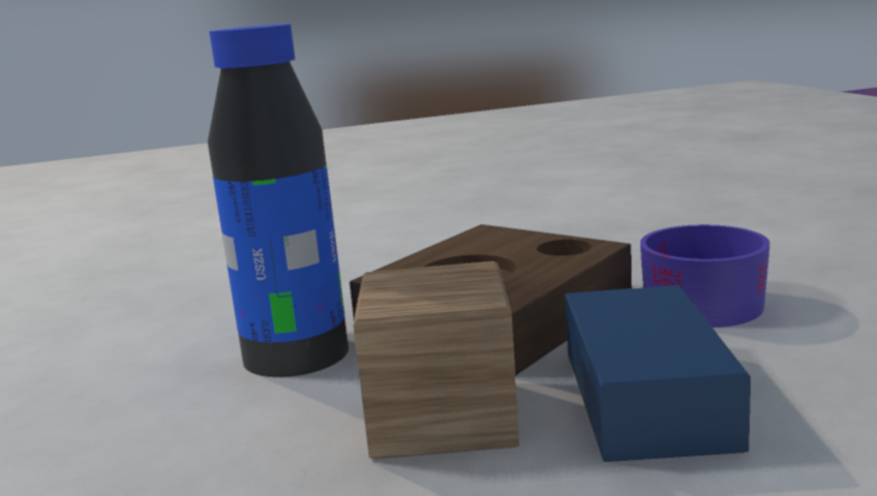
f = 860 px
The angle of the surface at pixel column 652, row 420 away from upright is 0 degrees.
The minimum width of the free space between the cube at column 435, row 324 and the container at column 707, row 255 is 0.08 m.
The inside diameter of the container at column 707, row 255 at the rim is 0.05 m.
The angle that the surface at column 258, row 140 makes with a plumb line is 18 degrees.
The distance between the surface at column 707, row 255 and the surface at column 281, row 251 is 0.19 m.
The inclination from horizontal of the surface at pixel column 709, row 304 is 86 degrees.
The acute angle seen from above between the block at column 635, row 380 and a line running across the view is 90 degrees.
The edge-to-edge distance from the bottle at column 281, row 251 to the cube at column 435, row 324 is 0.03 m.
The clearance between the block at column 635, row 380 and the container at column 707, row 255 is 0.02 m.
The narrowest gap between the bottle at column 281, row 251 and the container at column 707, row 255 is 0.13 m.
